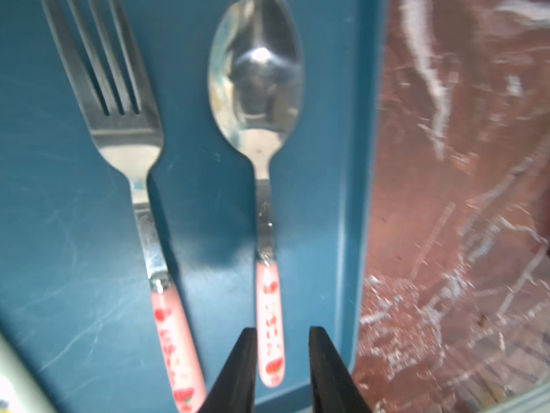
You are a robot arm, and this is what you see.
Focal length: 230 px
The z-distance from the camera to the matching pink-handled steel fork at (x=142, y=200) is 94 mm.
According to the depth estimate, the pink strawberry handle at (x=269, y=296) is 117 mm from the camera.
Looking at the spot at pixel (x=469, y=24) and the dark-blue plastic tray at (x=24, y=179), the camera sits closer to the dark-blue plastic tray at (x=24, y=179).
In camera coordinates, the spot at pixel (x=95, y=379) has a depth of 120 mm.
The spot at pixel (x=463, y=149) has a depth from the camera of 140 mm.
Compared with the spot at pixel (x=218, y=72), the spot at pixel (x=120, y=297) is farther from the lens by 28 mm.
